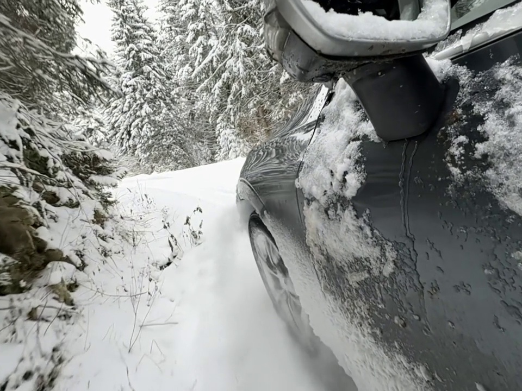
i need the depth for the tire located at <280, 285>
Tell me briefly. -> Somewhere near 1.39 m.
